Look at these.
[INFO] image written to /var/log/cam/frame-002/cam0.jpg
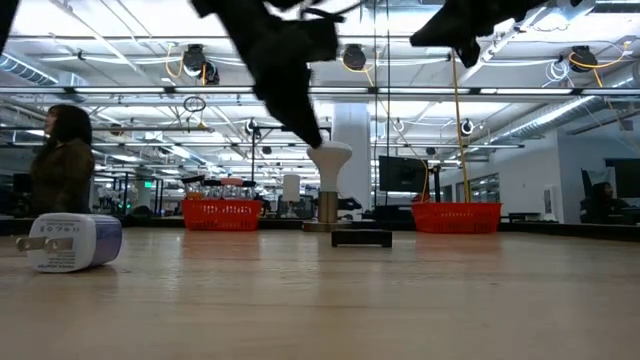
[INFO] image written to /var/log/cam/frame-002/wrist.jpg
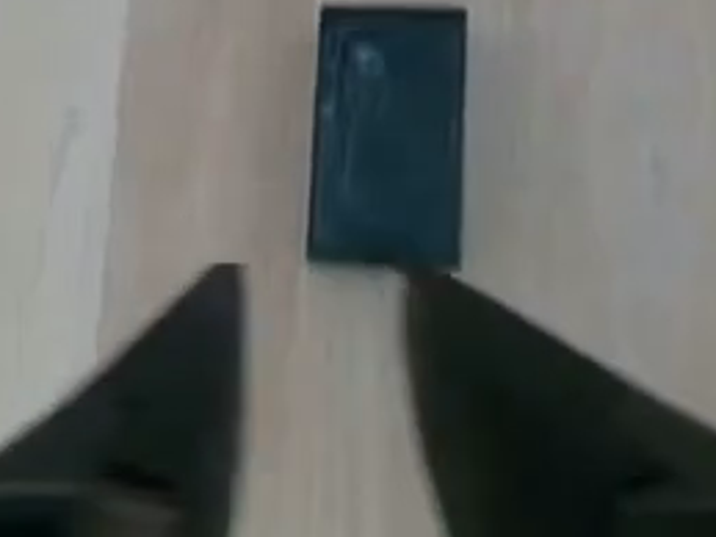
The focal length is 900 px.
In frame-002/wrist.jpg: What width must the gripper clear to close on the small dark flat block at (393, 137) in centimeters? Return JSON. {"result_cm": 3.3}
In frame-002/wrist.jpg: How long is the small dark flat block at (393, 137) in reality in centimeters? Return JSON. {"result_cm": 5.8}
